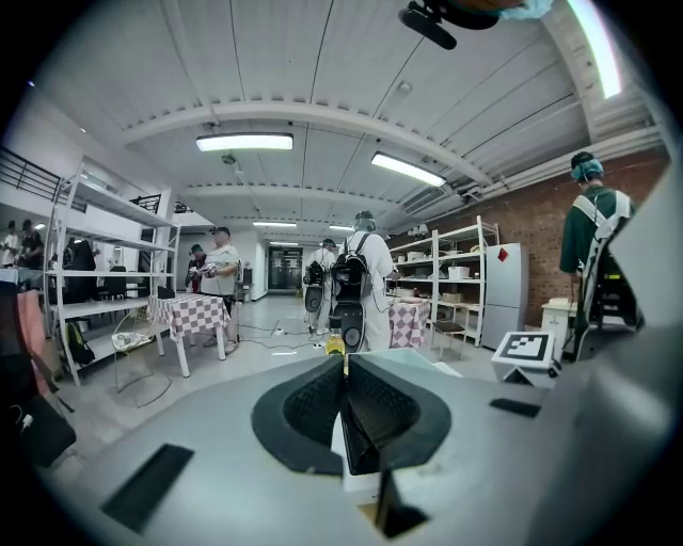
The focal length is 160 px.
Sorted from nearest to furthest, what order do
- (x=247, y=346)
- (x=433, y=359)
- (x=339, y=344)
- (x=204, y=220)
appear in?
(x=339, y=344)
(x=433, y=359)
(x=247, y=346)
(x=204, y=220)

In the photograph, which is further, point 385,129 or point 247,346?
point 247,346

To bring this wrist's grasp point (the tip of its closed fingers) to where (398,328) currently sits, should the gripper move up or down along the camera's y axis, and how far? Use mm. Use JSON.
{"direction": "down", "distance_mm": 453}

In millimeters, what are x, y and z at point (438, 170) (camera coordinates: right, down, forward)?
(1617, -1799, 2252)

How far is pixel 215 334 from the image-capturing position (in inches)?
76.62

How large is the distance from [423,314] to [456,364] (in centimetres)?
95.8

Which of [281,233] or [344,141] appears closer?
[344,141]

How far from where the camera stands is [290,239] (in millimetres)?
5151

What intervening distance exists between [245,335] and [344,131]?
11.257 ft

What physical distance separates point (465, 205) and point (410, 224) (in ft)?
5.944

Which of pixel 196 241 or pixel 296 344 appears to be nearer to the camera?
pixel 296 344

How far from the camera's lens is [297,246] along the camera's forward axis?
5423 millimetres

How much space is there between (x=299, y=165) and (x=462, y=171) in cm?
267.9

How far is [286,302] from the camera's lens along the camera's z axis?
530.8 cm

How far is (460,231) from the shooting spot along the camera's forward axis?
2.369 meters

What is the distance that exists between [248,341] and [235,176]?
3.032 m

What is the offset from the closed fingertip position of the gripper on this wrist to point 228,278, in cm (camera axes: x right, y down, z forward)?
(-150.7, 0.6, 172.9)

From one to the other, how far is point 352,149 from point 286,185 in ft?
5.344

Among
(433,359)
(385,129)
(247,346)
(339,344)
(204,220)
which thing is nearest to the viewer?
(339,344)

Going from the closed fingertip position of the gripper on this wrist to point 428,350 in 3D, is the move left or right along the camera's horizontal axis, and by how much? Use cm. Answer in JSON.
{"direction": "right", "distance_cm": 121.5}

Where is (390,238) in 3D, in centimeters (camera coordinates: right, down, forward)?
(152.3, -119.4, 514.4)

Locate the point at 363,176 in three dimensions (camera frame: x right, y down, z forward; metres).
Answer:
(0.363, -1.839, 2.734)

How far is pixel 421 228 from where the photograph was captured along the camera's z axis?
3.338 metres

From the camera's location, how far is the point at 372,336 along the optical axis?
135.3cm

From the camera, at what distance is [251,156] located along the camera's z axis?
2.017 meters

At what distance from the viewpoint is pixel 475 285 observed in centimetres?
257.6

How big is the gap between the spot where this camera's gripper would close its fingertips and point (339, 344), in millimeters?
303
